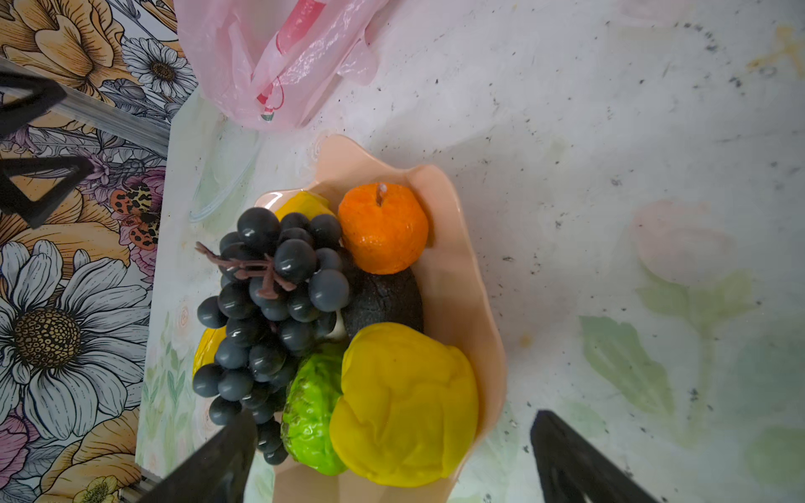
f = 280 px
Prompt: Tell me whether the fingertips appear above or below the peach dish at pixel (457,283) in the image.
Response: below

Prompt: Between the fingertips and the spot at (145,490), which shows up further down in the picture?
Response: the spot at (145,490)

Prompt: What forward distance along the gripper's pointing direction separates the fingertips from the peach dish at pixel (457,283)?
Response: 7.7 centimetres

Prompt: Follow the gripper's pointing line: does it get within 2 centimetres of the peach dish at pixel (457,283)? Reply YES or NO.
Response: NO

